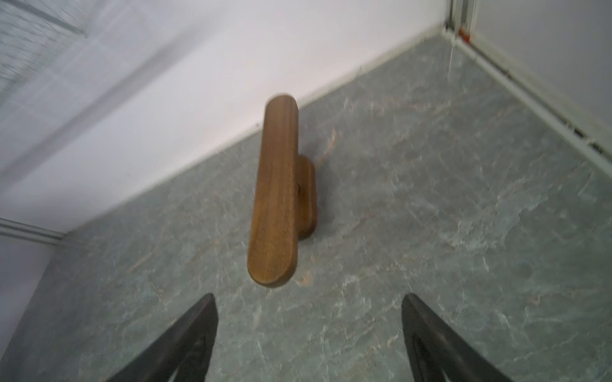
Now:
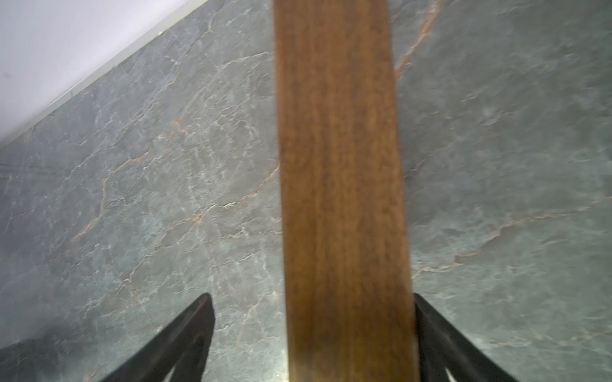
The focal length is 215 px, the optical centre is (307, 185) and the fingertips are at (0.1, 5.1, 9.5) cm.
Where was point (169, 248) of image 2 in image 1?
[195, 262]
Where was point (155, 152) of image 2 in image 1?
[200, 208]
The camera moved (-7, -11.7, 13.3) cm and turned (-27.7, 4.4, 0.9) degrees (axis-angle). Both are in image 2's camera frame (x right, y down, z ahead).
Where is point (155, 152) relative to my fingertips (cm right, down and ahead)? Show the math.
Match in image 1: (200, 208)
Lens distortion: small, but non-square pixels can throw off triangulation
Depth ≈ 24.2 cm
Right of the camera = (x - centre x) × depth / focal length = (155 - 307) × 24.2 / 215 = -17.1 cm
Down from the camera = (y - centre y) × depth / focal length = (152 - 185) × 24.2 / 215 = -3.7 cm
From the fingertips = (right, down, depth) - fingertips = (-17.1, -3.7, 24.2) - (0.1, 5.1, 9.5) = (-17.2, -8.8, 14.7) cm
Between the fingers? no
